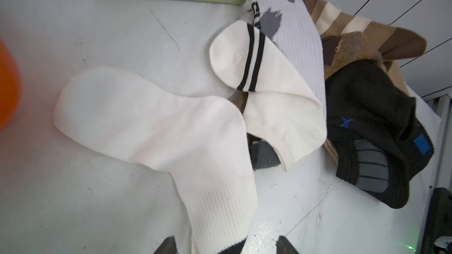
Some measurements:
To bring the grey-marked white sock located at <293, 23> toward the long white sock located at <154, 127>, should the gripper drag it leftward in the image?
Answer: yes
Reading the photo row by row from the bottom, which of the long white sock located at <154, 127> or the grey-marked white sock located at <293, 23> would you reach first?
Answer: the long white sock
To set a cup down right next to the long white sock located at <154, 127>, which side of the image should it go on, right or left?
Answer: left
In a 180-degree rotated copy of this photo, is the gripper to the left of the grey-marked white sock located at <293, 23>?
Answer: no
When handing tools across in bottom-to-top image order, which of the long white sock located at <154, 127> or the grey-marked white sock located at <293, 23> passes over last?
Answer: the grey-marked white sock
